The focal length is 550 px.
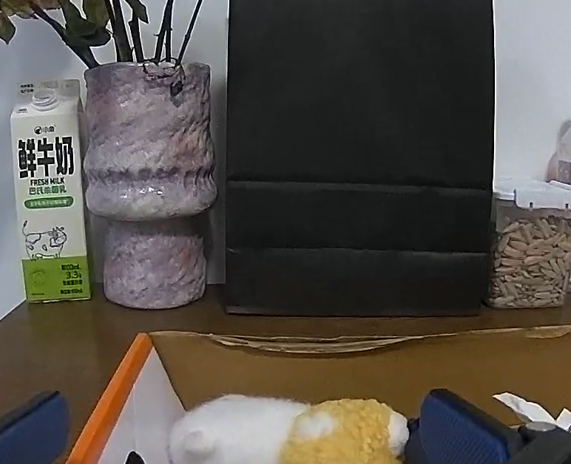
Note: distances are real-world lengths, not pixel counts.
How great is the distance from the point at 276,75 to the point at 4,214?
392mm

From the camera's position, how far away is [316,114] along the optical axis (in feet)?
1.654

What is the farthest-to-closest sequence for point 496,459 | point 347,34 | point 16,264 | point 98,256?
1. point 16,264
2. point 98,256
3. point 347,34
4. point 496,459

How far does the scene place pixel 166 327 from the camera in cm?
49.8

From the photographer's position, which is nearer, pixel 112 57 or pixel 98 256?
pixel 112 57

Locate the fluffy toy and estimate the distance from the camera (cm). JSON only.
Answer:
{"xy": [294, 448], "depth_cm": 22.8}

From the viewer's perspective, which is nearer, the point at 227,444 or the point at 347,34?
the point at 227,444

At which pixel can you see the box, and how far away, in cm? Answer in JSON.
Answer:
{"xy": [109, 414], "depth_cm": 21.7}

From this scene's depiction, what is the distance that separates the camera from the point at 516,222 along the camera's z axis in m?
0.521

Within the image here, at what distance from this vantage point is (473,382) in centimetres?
31.2

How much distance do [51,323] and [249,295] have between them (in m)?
0.196

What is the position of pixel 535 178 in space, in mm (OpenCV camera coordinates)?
(304, -67, 624)

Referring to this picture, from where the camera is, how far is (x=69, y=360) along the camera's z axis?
423mm

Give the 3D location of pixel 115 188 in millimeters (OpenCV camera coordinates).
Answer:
(-159, -42, 502)

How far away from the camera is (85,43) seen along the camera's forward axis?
1.562 feet

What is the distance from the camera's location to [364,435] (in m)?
0.228

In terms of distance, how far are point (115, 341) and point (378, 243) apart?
258mm

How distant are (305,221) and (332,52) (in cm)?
16.0

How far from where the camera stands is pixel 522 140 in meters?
0.614
